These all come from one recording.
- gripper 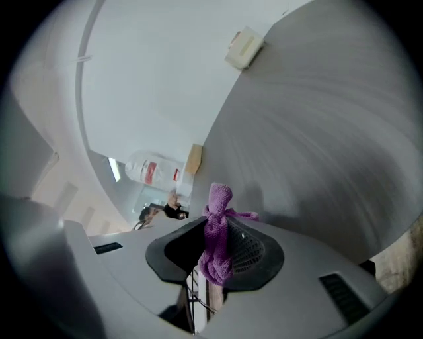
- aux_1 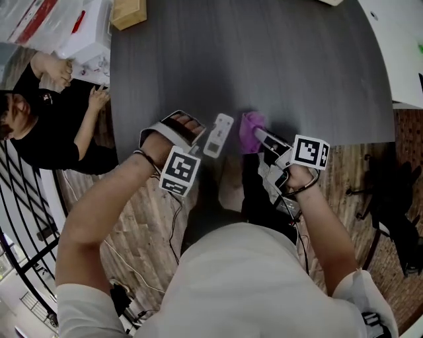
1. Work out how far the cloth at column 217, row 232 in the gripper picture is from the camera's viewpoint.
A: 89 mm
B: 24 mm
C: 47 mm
A: 89 mm
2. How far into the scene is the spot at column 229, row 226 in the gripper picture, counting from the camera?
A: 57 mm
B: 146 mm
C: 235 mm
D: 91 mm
D: 91 mm
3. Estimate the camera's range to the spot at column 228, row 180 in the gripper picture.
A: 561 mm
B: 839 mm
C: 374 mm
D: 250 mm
D: 250 mm
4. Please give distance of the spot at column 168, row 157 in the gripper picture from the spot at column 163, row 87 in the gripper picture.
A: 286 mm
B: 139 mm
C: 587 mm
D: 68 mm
C: 587 mm
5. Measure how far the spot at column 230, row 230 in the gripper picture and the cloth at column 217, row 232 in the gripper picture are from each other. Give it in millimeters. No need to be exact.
13 mm
